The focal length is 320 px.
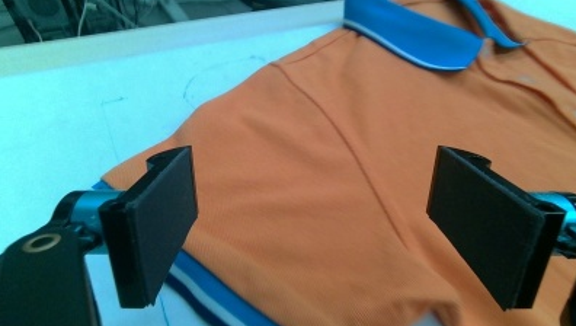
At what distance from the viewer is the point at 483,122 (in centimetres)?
23.8

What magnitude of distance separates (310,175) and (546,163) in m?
0.17

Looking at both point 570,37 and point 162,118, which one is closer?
point 162,118

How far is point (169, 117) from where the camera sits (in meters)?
0.20

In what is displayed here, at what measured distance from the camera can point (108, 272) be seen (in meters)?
0.12

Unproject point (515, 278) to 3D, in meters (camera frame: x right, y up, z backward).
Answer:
(0.051, -0.026, -0.071)

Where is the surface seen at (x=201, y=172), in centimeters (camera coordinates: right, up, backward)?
(-4.8, -0.5, -17.2)

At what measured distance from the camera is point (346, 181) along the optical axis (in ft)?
0.60

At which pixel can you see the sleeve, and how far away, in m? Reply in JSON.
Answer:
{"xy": [304, 189], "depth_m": 0.175}

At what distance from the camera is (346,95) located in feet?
0.78

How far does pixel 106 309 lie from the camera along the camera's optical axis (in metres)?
0.12

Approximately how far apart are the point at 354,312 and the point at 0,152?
0.20m

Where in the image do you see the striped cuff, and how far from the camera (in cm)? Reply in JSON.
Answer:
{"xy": [210, 304], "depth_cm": 13.0}

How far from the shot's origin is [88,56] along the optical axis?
0.23 metres

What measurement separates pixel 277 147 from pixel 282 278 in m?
0.08

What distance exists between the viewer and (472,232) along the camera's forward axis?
0.09m

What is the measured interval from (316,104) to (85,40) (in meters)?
0.19

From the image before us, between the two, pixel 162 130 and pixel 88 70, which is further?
pixel 88 70

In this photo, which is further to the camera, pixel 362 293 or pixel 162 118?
pixel 162 118
